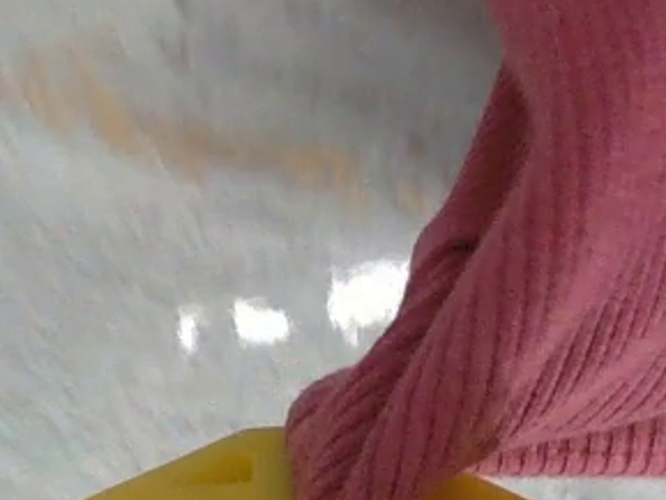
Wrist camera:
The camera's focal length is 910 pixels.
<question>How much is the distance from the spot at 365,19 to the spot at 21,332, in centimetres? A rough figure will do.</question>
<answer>Approx. 9 centimetres</answer>
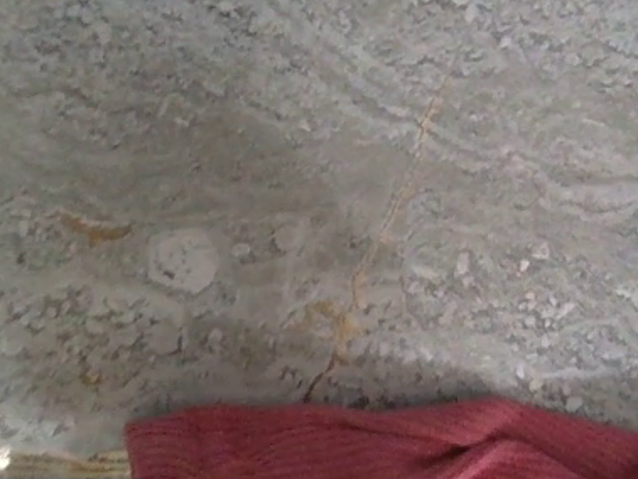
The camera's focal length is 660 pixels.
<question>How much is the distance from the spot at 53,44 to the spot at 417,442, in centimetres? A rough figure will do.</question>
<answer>Approx. 8 centimetres</answer>
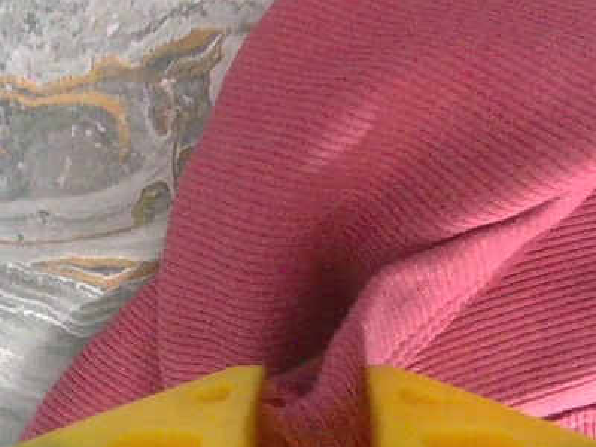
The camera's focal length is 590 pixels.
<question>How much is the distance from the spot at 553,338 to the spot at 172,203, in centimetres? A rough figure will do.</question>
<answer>Approx. 8 centimetres</answer>
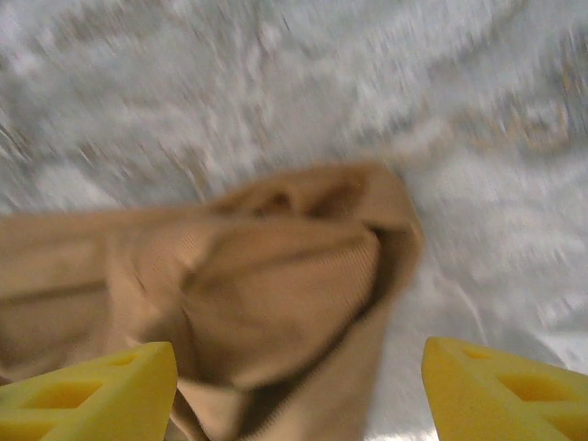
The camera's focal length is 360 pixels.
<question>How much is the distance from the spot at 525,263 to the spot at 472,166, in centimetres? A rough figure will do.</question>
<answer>Approx. 5 centimetres</answer>
